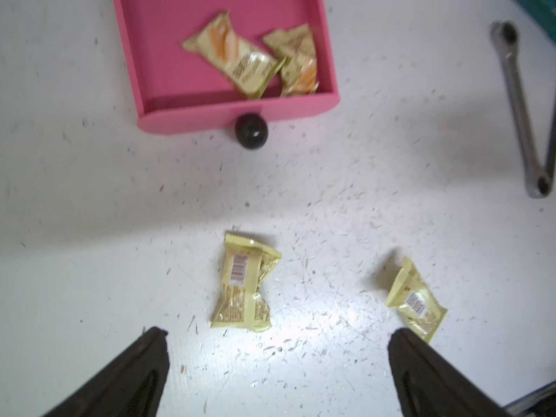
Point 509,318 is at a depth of 30cm.
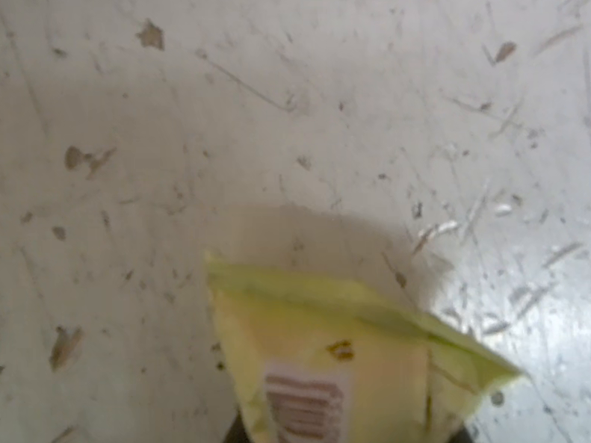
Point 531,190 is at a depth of 9cm.
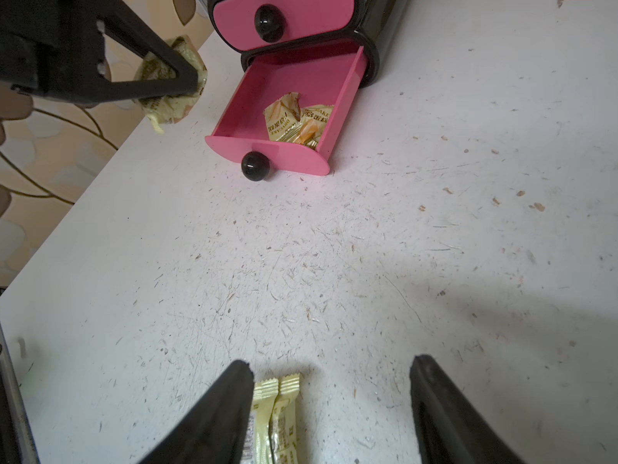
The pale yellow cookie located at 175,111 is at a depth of 22cm.
